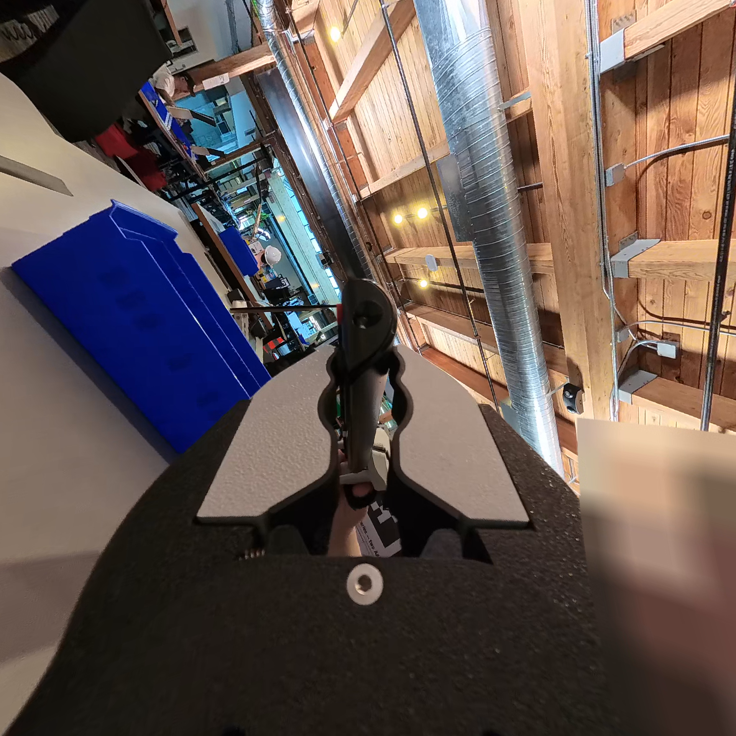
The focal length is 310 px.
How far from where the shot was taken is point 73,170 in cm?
49.2

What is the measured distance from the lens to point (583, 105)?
6.164 ft

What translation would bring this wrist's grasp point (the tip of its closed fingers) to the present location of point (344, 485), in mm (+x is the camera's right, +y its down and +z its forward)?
(-23, 128, 171)

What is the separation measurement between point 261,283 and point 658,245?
371.2cm

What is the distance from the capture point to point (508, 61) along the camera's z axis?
2563 millimetres

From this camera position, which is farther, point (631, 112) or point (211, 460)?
point (631, 112)

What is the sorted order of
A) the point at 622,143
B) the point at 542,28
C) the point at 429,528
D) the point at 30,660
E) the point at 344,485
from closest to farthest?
the point at 429,528, the point at 30,660, the point at 344,485, the point at 542,28, the point at 622,143

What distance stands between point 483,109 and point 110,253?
2.635 meters

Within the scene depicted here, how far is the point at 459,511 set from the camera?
6.5 cm

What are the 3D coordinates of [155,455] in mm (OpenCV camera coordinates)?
(-213, 88, 310)

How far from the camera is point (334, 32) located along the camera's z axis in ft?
13.607

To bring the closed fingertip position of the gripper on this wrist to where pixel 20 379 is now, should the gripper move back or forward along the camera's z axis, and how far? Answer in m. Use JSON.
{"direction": "forward", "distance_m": 0.071}

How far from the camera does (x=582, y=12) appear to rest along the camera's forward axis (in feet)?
5.546

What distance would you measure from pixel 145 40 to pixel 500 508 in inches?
61.53

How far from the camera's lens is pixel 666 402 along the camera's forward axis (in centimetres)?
253.3

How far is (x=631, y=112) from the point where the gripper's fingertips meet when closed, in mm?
3002

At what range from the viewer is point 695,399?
246.4 cm

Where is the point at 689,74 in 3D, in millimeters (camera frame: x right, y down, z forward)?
(1795, -1637, 1724)

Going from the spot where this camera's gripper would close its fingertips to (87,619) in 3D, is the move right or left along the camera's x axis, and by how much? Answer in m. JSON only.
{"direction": "left", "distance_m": 0.043}

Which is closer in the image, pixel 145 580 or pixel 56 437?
pixel 145 580

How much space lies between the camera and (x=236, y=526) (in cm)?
6.1

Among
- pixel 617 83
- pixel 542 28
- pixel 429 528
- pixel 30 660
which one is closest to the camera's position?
pixel 429 528

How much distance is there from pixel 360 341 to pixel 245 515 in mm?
70

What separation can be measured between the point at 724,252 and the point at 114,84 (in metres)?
2.752

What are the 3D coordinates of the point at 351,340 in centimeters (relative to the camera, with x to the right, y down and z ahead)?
(-0.6, -1.0, 11.6)

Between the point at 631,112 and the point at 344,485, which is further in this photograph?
the point at 631,112

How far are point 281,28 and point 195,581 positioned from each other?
7.193 m
